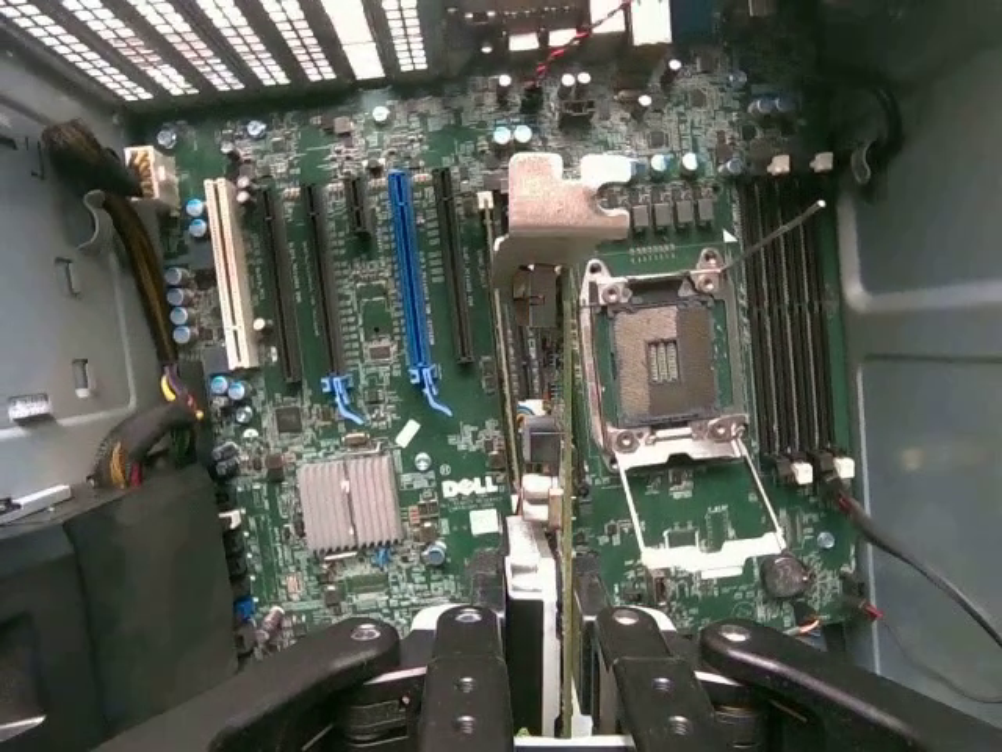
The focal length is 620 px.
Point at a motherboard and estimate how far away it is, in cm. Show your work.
Position in the image: (395, 414)
Endpoints: (207, 376), (841, 332)
Span in the image = √((841 - 207)² + (376 - 332)²) = 636 px
Actual span ≈ 30.7 cm
Distance from the camera = focal length · actual span / span in the image = 620 · 30.7 / 636 = 29.9 cm
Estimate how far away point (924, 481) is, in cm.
25.9
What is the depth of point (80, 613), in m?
0.183
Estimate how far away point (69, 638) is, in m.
0.179
